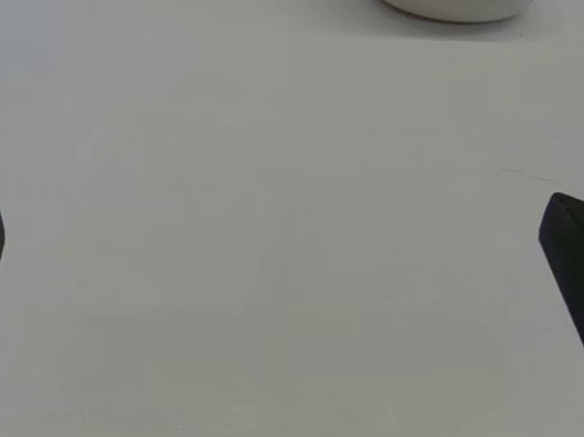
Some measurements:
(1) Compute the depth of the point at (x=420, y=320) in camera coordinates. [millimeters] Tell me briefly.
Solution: Estimated at 244 millimeters.
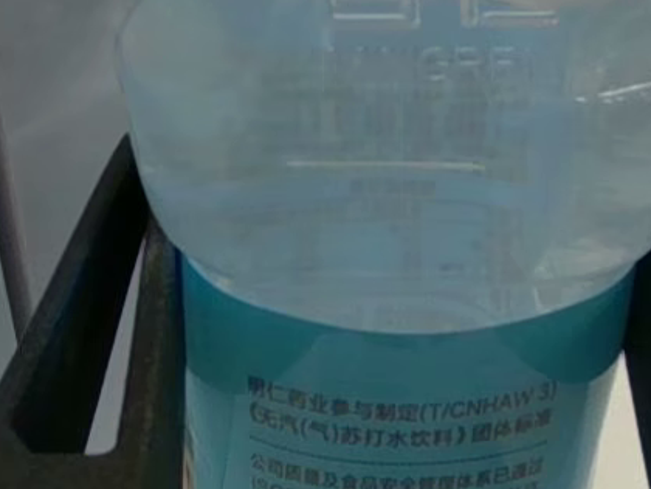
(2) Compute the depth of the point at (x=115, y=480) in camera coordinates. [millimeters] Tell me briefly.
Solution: Estimated at 75 millimeters.
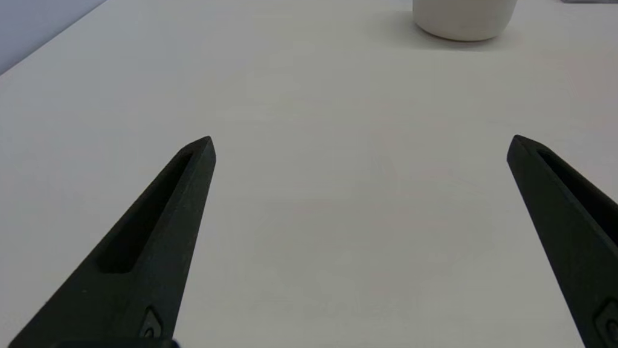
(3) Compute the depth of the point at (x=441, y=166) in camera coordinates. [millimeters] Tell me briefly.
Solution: Estimated at 261 millimeters.
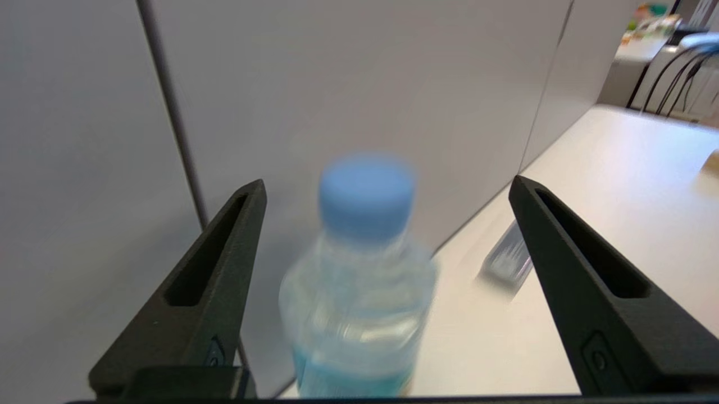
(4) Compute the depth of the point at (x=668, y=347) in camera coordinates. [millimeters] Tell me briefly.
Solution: Estimated at 65 millimeters.
